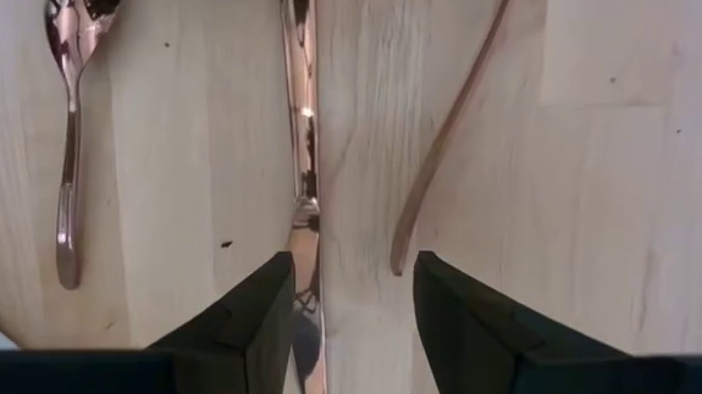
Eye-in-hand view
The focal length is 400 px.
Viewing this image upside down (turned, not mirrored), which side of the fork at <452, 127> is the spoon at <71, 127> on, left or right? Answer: right
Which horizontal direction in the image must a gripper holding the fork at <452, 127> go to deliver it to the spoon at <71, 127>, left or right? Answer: left
